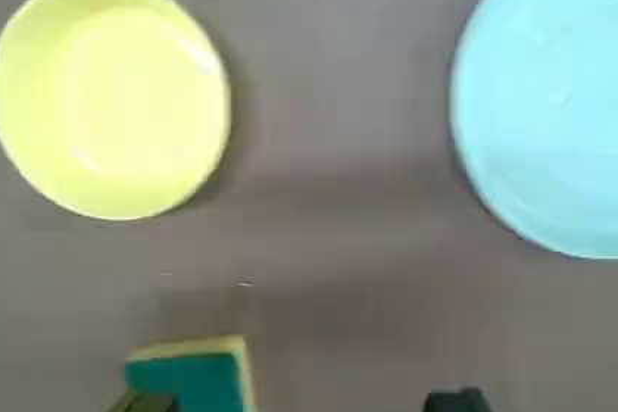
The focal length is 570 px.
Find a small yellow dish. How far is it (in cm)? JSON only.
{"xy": [109, 84], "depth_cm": 31.5}
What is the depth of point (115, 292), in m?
0.35
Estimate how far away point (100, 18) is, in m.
0.30
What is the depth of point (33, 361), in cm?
36.2
